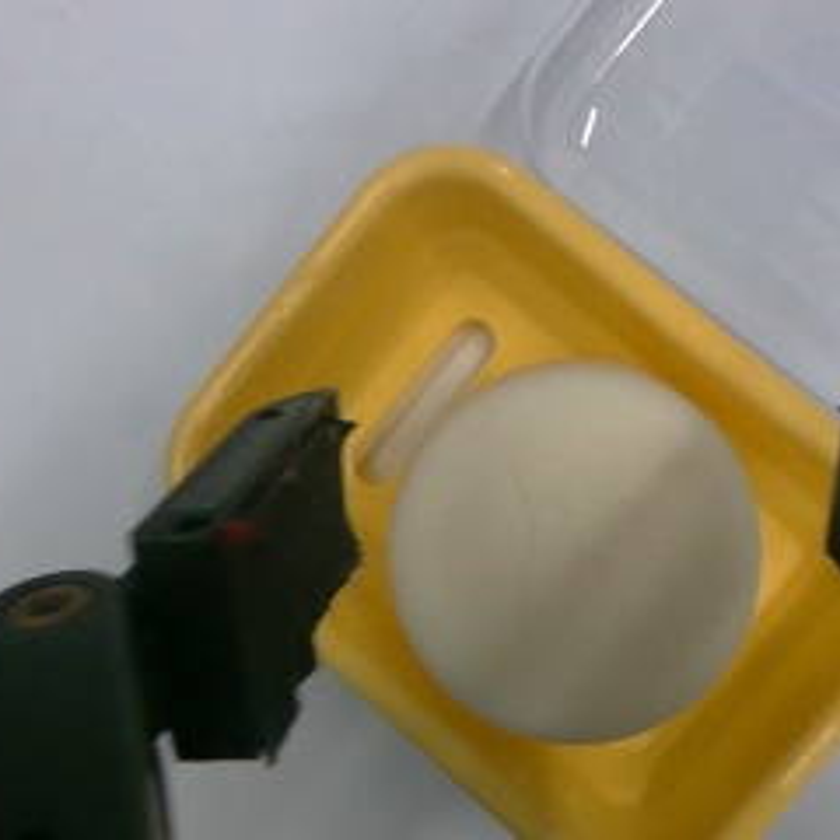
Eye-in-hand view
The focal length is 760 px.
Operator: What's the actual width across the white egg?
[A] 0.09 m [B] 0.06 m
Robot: B
